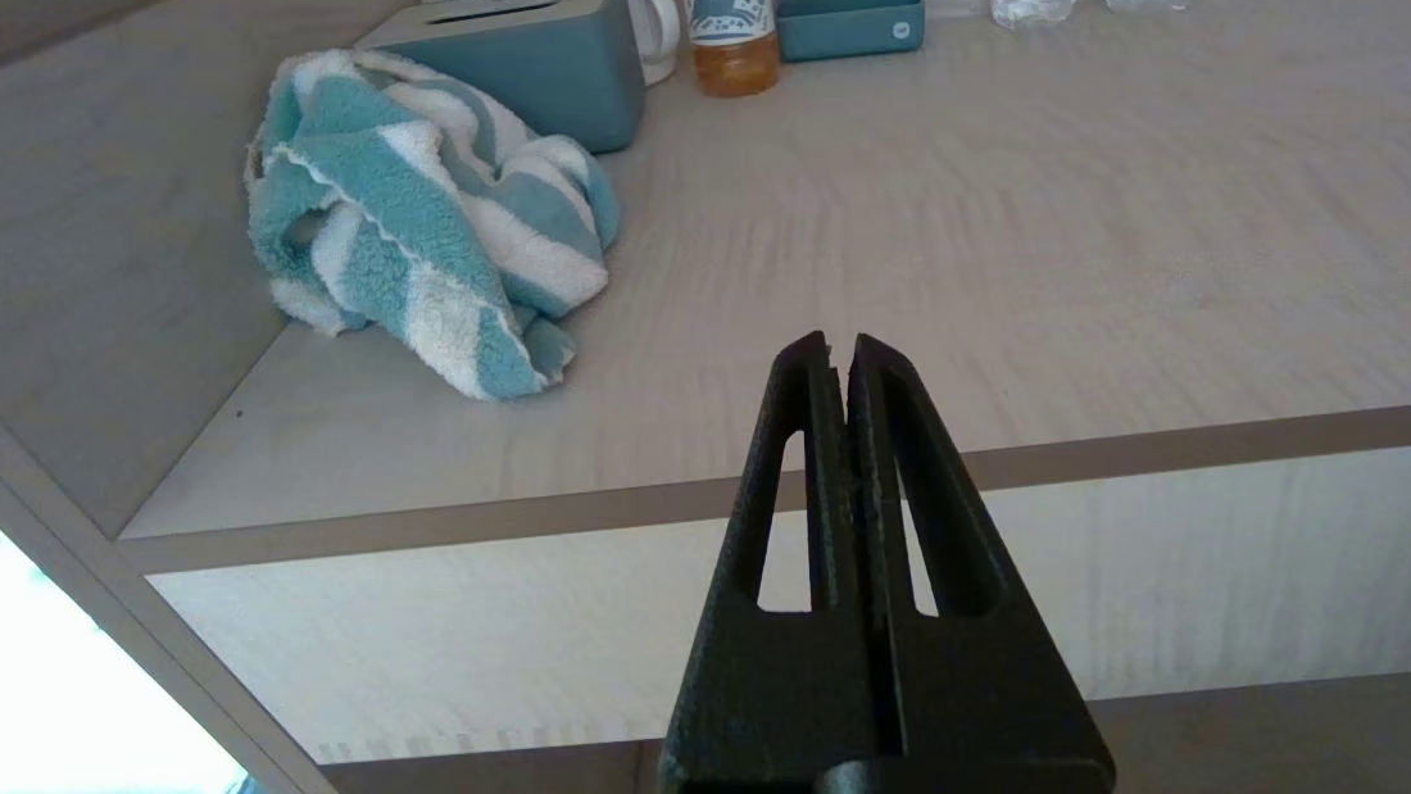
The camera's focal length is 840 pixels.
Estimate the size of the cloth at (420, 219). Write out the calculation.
True span ≈ 18.3 cm
Edges: (251, 145), (593, 295)
Apparent span = √((593 − 251)² + (295 − 145)²) = 373 px
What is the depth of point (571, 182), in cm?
40.8
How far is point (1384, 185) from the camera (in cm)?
39.7
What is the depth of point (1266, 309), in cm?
33.1
